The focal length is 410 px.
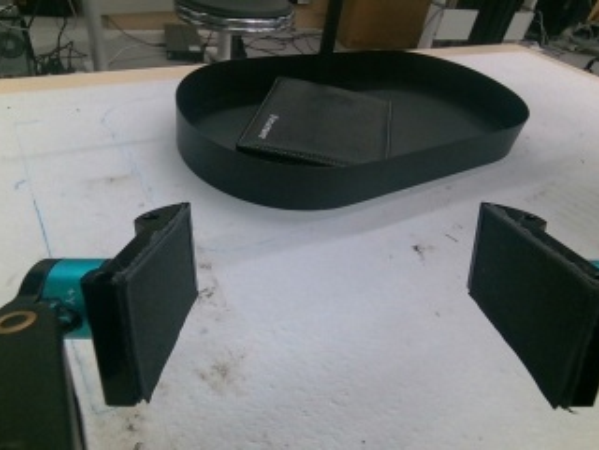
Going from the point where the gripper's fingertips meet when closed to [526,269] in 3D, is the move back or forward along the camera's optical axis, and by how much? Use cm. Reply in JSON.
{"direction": "back", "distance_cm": 2.9}

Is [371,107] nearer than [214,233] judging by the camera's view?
No

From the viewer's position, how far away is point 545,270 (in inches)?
3.11

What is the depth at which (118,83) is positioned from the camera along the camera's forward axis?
1.063 feet

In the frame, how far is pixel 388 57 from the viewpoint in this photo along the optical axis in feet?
1.276

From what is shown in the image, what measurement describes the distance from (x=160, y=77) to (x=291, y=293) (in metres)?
0.247

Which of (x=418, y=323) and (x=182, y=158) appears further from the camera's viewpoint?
(x=182, y=158)

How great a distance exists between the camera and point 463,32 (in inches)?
81.93

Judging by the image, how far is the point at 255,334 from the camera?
0.560 ft

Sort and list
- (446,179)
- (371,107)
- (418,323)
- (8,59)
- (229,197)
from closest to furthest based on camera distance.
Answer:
(418,323) < (229,197) < (446,179) < (371,107) < (8,59)

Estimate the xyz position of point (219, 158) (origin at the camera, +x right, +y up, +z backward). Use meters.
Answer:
(-0.044, 0.037, -0.226)

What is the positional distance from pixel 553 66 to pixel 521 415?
0.571 meters

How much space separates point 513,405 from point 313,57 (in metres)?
0.292

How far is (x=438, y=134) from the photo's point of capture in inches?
13.44

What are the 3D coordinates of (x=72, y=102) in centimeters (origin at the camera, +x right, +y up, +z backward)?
(-16.4, 8.9, -29.1)

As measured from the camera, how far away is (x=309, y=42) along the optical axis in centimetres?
248.0

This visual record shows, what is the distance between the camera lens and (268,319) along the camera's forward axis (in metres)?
0.177

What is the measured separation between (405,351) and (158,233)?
0.420 ft

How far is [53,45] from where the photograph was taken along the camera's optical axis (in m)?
1.738

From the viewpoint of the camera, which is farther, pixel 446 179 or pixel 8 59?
pixel 8 59

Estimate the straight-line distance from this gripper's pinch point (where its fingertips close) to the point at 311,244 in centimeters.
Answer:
10.3

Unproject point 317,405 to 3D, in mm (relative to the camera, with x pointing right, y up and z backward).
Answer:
(7, -67, -151)

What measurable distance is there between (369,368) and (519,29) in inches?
100.10

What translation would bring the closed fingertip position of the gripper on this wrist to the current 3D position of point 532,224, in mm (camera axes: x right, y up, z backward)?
(43, 8, 23)

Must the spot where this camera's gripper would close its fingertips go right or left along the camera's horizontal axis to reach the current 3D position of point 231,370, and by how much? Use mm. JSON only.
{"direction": "left", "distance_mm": 36}

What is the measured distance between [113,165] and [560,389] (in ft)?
0.790

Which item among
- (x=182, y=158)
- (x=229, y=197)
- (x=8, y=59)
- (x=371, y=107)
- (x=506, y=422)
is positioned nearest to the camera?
(x=506, y=422)
